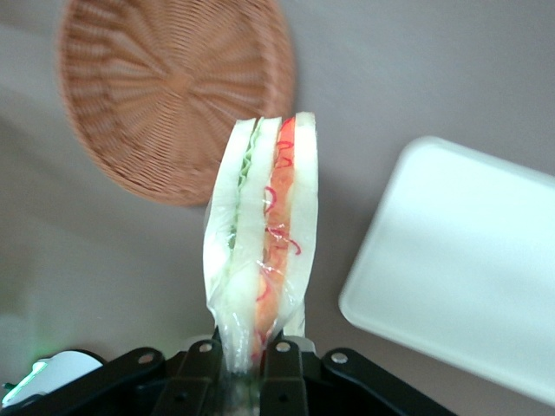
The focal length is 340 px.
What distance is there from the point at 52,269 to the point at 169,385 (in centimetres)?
58.6

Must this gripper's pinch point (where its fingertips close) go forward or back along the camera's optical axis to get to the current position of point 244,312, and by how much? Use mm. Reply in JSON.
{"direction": "back", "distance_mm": 37}

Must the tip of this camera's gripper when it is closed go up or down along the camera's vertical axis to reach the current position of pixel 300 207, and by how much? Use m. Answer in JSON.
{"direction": "up", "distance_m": 0.055}

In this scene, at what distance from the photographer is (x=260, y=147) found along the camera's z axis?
0.584 feet

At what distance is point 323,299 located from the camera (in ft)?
1.562

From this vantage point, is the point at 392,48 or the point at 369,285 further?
the point at 369,285

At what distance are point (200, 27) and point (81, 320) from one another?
1.666 feet

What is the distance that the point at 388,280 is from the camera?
449mm

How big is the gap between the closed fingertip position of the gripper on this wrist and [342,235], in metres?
0.298

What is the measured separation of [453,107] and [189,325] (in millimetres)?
478

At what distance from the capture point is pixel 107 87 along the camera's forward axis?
43.8 centimetres

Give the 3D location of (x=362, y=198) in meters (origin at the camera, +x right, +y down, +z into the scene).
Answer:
(0.104, -0.017, 0.427)

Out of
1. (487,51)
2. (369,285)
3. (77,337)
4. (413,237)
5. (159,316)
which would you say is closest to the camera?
(487,51)

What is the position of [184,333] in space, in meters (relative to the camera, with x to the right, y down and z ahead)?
(-0.154, 0.195, 0.540)

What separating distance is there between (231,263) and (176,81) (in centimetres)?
35.7

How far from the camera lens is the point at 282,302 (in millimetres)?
129

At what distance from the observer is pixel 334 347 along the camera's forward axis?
0.493m

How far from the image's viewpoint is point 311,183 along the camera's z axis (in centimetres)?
16.2

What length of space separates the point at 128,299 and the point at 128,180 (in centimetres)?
22.2

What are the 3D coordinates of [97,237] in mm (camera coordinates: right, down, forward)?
(-285, 38, 523)

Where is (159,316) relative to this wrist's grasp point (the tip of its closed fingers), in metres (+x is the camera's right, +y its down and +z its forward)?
(-0.181, 0.116, 0.377)

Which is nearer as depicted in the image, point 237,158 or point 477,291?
point 237,158

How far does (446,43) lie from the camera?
363 mm

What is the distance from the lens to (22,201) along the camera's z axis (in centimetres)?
53.2

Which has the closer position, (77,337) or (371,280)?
(371,280)

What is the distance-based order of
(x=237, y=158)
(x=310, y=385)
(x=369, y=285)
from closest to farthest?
1. (x=310, y=385)
2. (x=237, y=158)
3. (x=369, y=285)

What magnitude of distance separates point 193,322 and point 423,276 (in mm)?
349
